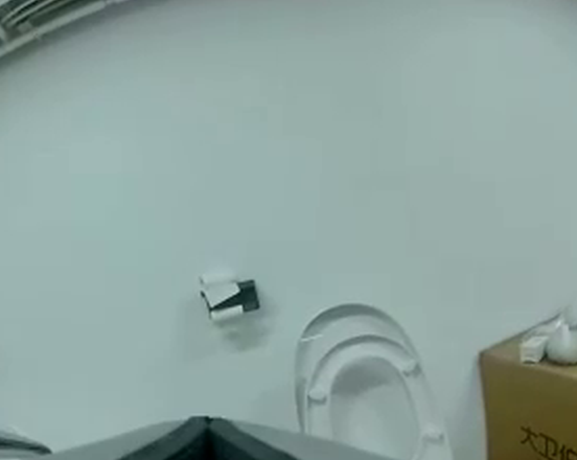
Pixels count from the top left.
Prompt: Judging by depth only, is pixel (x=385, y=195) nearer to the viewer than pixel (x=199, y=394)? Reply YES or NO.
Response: NO.

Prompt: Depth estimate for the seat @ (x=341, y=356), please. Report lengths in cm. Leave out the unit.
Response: 76.3

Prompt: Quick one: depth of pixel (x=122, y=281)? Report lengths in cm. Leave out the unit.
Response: 98.5

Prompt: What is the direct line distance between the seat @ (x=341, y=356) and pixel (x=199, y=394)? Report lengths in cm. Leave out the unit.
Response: 52.3

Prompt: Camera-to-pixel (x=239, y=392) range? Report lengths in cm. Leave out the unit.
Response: 96.6

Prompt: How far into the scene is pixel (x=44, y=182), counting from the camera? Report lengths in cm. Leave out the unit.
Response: 101.8

